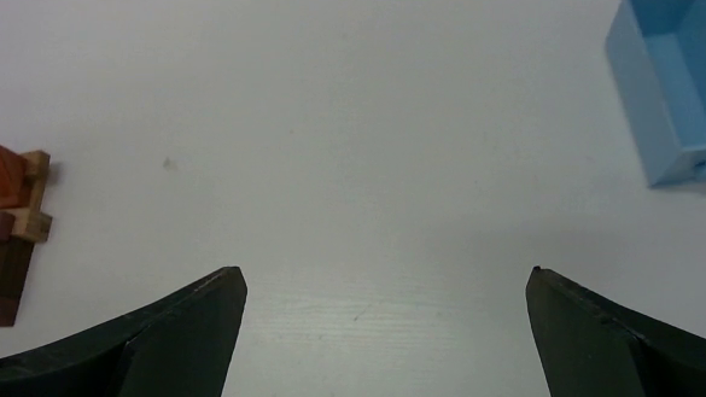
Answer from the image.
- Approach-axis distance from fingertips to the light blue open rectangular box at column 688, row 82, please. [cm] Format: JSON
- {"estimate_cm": 30.6}
